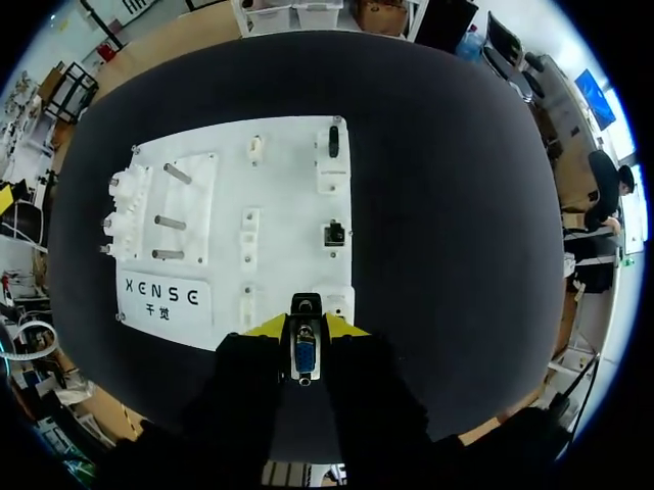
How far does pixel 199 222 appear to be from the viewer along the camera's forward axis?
195 millimetres

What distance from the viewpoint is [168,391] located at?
0.184 m

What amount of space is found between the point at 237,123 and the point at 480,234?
31.5 cm

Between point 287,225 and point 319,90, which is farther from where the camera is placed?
point 319,90

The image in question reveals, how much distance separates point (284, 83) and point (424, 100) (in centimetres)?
18.9

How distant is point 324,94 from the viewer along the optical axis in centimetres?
22.3

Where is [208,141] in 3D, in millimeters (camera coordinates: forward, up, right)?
(211, 113, -122)

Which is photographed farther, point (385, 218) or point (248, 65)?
point (248, 65)

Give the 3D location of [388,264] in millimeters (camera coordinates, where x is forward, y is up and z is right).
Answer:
(202, -26, 72)

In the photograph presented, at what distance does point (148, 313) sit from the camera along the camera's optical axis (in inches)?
7.42

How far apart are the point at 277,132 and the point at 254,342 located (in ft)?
0.678

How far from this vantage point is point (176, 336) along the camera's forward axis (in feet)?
0.613

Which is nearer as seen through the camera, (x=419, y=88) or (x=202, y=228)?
(x=202, y=228)

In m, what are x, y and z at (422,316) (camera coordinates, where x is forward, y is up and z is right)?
(0.196, -0.082, 0.113)

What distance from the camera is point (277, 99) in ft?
0.733

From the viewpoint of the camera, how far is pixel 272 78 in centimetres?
22.8

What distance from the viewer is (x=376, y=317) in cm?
19.7

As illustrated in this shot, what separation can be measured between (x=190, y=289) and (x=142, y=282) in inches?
3.02

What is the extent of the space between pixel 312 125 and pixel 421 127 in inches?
5.33

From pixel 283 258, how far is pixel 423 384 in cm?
21.8

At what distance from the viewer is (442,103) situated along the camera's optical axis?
222 mm
